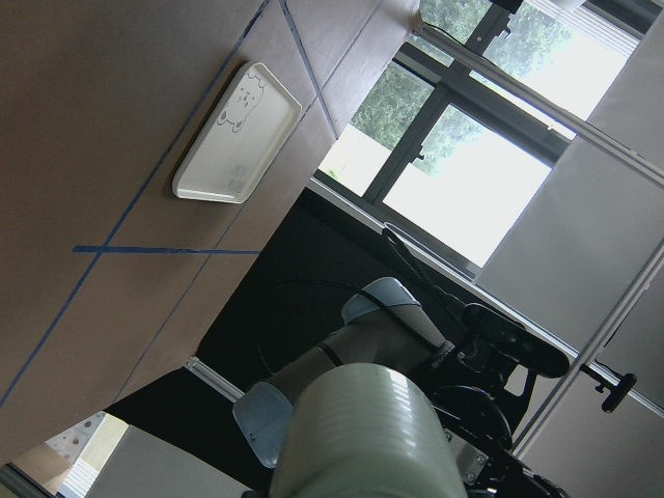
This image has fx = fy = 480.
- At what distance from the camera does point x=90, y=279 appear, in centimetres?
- About 63.2 cm.
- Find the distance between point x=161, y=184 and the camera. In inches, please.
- The camera is 25.5 in from point x=161, y=184.
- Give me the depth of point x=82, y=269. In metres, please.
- About 0.598 m from the camera.
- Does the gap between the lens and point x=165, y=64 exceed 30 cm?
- Yes
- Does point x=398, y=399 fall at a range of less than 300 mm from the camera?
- Yes
